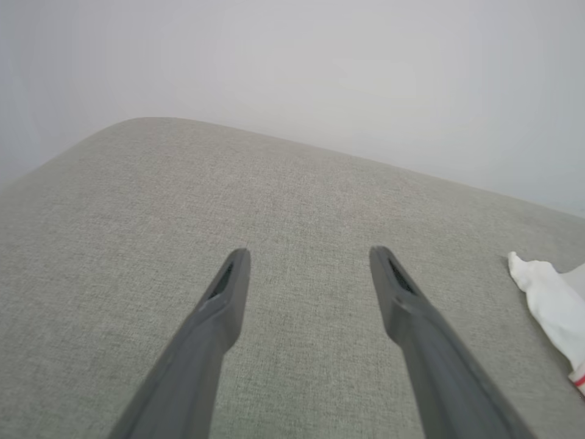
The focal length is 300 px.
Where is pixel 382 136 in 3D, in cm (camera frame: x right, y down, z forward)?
(18.0, -16.6, 58.4)

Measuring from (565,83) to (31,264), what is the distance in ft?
2.533

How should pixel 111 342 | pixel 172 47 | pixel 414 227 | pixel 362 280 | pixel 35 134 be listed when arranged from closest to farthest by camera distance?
1. pixel 111 342
2. pixel 362 280
3. pixel 414 227
4. pixel 172 47
5. pixel 35 134

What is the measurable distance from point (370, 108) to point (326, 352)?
485 millimetres

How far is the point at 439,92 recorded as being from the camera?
0.521 m

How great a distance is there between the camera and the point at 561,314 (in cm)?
22.8

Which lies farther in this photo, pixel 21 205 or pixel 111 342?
pixel 21 205

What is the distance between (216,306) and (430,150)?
0.615 m

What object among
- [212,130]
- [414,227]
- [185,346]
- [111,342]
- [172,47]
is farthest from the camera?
[172,47]

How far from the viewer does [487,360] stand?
19.7 cm

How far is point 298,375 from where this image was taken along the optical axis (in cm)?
17.7

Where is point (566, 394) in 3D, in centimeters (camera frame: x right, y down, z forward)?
(18.7, 12.1, 18.7)

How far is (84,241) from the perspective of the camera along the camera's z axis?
9.18 inches

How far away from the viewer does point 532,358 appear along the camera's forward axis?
0.664 ft

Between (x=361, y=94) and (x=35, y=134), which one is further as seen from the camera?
(x=35, y=134)

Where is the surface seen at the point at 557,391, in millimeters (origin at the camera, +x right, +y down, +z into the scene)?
(180, 118, 188)

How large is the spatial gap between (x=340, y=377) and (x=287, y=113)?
50.4cm

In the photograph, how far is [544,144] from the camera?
552 millimetres

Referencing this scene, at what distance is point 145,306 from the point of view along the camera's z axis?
0.198 m

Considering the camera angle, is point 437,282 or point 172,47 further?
point 172,47

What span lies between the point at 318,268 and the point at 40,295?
18.5 centimetres

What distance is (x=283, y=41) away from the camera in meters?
0.505

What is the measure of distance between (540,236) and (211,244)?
1.197 feet
